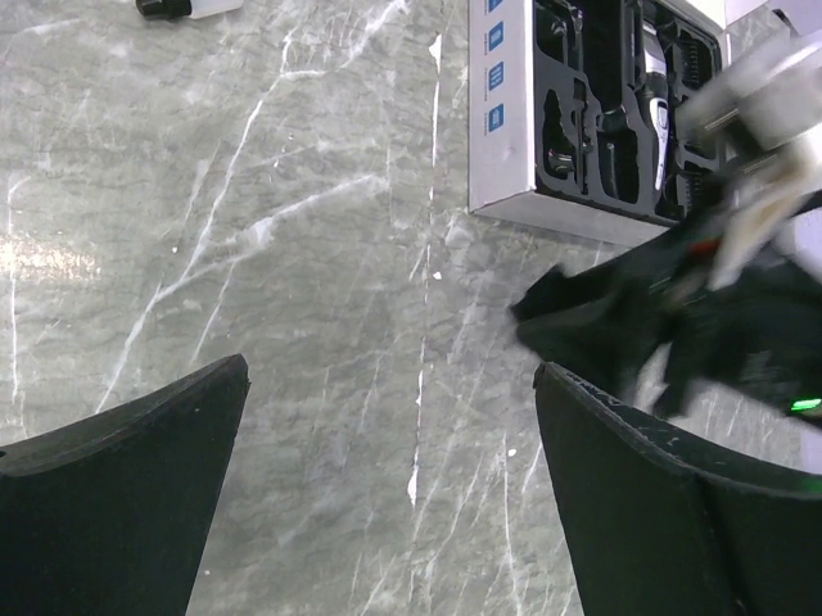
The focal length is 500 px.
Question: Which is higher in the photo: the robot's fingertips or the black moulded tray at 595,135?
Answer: the black moulded tray at 595,135

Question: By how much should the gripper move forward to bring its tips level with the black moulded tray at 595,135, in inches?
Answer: around 9.8 inches

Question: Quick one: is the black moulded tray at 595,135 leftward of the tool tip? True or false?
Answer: false

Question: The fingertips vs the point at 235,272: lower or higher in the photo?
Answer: lower

